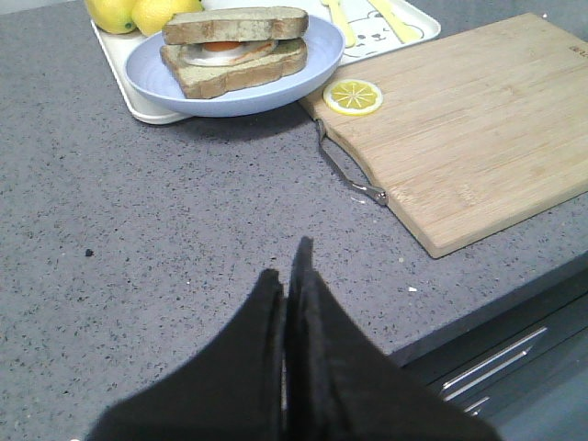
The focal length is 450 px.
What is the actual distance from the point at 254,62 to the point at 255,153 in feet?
0.319

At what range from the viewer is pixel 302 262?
0.396ft

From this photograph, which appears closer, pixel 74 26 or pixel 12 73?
pixel 12 73

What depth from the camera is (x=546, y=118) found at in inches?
16.40

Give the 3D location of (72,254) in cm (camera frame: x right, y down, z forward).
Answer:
(-16.8, 4.1, 34.3)

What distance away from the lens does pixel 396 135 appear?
40.4 cm

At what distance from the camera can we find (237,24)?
1.384 ft

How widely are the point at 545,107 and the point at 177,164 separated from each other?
1.136 ft

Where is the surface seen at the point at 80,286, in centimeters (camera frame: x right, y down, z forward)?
(-15.2, 6.1, 32.3)

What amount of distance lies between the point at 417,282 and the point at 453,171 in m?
0.106

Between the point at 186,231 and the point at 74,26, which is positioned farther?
the point at 74,26

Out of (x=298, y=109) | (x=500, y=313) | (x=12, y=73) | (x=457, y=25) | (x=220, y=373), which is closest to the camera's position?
(x=220, y=373)

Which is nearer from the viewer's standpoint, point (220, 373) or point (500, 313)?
point (220, 373)

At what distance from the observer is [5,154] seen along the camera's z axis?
42.1 centimetres

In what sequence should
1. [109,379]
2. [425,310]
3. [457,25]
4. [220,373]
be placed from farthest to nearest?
1. [457,25]
2. [425,310]
3. [109,379]
4. [220,373]

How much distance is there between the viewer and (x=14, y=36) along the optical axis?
57.5 cm

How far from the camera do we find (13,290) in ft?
1.054

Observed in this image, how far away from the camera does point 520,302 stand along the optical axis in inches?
13.16

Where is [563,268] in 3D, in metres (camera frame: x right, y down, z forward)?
(0.198, 0.051, 0.334)

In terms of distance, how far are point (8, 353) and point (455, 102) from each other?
415 millimetres

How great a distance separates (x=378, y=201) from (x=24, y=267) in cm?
27.4

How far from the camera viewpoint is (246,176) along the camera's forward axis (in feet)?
1.300

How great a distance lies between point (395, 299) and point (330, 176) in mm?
127
